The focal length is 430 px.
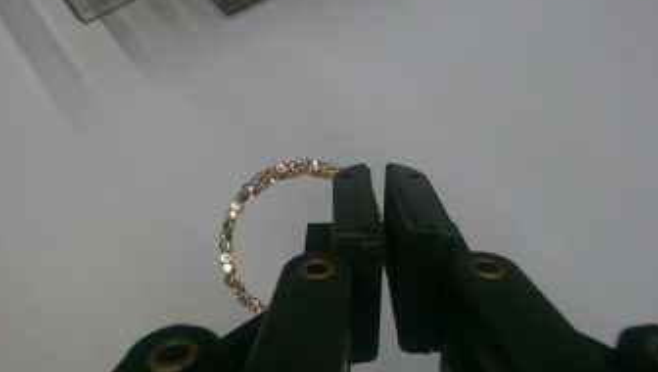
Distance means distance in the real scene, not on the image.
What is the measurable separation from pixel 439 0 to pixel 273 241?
0.187m

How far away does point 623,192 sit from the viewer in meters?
0.217

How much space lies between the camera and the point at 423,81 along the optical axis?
0.778 ft

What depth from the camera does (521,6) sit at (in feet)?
0.884

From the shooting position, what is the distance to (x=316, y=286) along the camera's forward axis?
6.6cm

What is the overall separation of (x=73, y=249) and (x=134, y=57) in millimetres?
107

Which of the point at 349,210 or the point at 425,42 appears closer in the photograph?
the point at 349,210

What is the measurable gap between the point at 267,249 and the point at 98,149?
9.6cm

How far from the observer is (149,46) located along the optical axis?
9.14 inches

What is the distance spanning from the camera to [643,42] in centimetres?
26.4

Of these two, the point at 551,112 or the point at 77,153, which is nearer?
the point at 77,153

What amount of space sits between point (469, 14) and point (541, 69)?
2.21 inches

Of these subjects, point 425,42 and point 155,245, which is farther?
point 425,42

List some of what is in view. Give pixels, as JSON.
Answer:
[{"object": "gold beaded bracelet", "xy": [239, 226]}]

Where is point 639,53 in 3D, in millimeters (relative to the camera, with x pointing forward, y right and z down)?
(260, 194, -83)

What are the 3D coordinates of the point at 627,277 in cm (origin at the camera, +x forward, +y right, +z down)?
(19.8, 14.0, 4.3)

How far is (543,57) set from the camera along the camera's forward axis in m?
0.252

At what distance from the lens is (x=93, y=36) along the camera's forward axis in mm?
232
